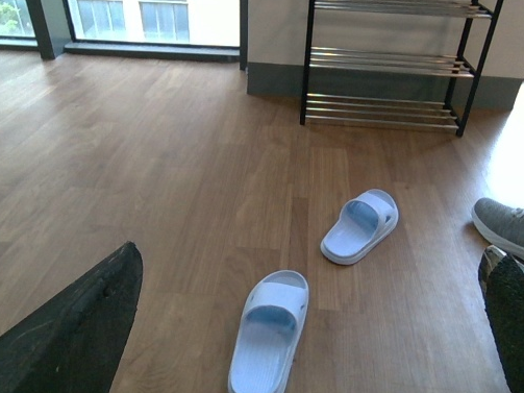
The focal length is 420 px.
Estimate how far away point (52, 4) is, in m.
1.784
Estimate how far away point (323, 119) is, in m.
1.321
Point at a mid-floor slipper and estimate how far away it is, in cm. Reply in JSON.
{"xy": [275, 309], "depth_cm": 63.5}
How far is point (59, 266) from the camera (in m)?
0.780
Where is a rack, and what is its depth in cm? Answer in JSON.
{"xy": [319, 106], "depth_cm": 139.9}
